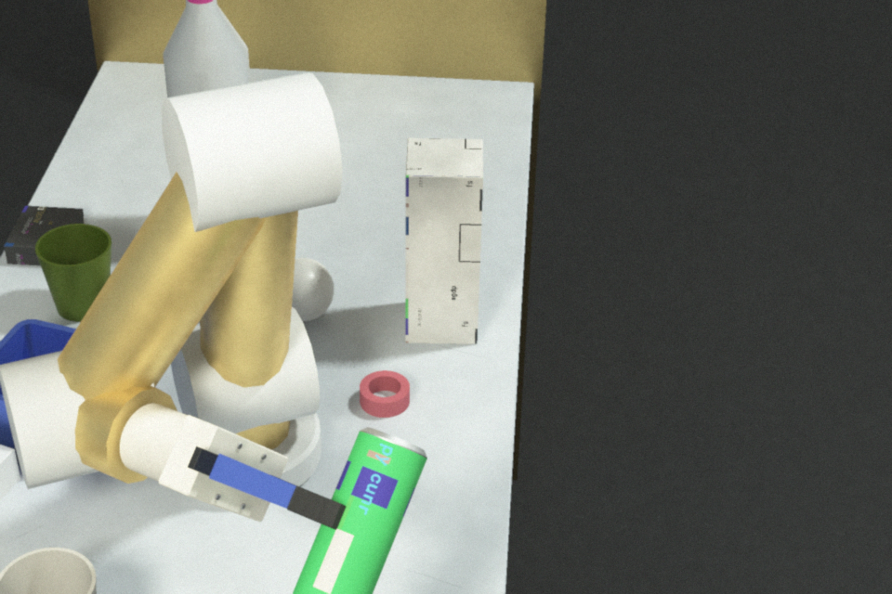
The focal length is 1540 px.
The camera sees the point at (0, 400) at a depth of 139 cm.
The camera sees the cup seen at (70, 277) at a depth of 156 cm.
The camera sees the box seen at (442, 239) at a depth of 151 cm.
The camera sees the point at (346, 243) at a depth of 173 cm.
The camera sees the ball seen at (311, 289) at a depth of 157 cm.
